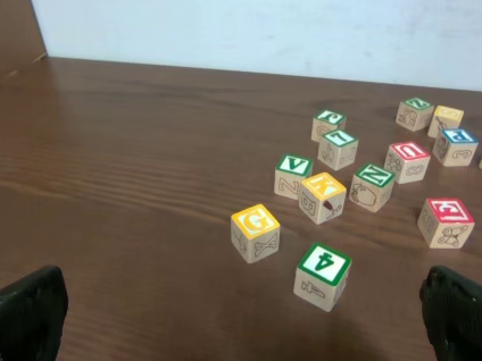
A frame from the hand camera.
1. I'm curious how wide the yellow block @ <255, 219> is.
About 2.9cm
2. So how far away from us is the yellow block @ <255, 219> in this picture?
About 29.6cm
